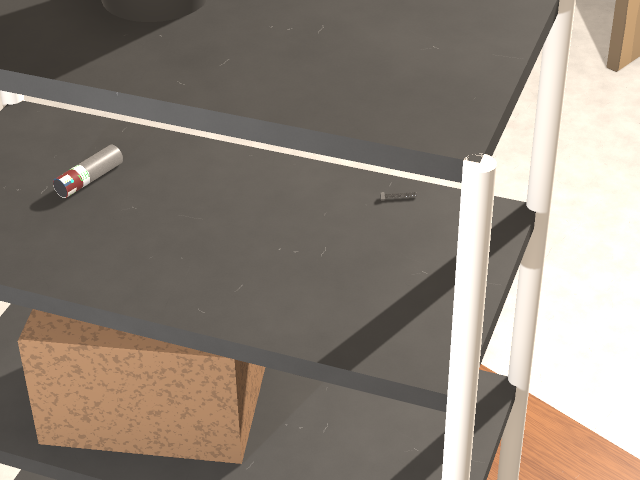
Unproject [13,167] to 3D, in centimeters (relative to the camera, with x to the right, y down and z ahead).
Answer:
(-20.5, -4.9, 90.2)

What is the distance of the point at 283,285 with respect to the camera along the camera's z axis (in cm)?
80.3

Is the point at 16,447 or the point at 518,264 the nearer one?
the point at 518,264

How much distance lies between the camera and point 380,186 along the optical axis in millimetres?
881

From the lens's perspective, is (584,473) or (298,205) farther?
(584,473)

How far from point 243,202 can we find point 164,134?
0.10 m

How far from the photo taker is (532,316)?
91.3cm

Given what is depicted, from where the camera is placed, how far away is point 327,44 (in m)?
0.72

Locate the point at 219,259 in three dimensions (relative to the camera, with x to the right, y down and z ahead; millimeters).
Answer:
(-61, 12, 823)

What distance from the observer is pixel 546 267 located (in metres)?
2.97

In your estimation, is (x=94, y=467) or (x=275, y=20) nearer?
(x=275, y=20)

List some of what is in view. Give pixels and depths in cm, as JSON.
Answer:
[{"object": "battery", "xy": [87, 171], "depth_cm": 87.7}]

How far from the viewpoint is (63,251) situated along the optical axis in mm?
831

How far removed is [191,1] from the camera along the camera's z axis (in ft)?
2.43

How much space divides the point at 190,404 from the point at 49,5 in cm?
27.3

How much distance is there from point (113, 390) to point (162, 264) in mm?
104

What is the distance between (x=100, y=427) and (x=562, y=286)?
6.995ft

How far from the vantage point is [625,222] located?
10.149ft
